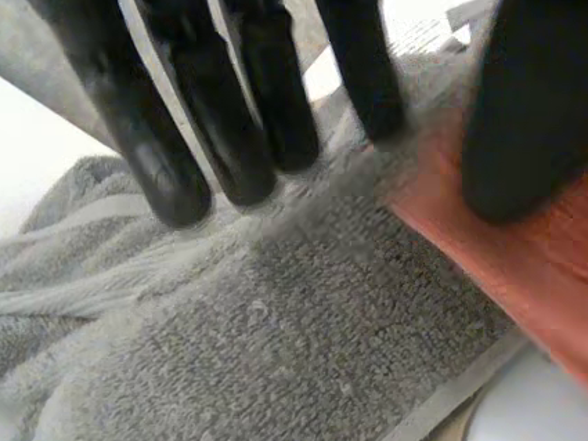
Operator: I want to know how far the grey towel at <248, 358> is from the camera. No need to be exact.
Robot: about 16 centimetres
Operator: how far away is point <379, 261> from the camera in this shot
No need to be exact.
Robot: about 16 centimetres
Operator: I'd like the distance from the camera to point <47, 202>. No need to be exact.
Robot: about 39 centimetres
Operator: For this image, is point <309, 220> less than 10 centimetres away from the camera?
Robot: no
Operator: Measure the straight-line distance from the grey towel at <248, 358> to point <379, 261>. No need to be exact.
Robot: about 5 centimetres
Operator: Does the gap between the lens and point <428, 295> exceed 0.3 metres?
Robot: no
